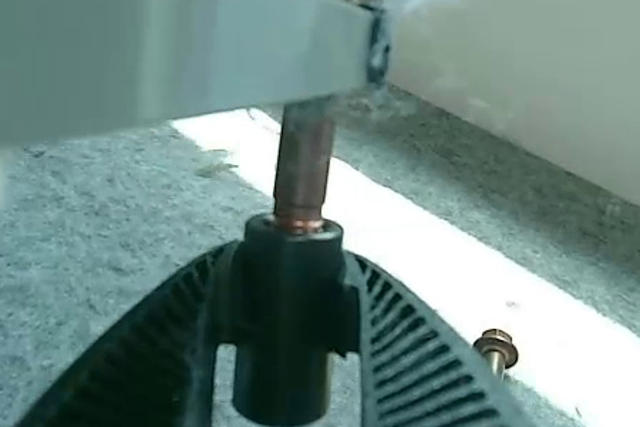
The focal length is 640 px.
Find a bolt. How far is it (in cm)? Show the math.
Location: (497, 348)
Opposite edges: (485, 331), (511, 366)
Apparent size = √((511 - 485)² + (366 - 331)²) = 44 px
Actual size ≈ 2.0 cm
Distance from the camera = focal length × actual size / apparent size = 640 × 2.0 / 44 = 29.1 cm
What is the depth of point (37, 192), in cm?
33.7
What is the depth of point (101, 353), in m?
0.089
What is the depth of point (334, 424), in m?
0.253
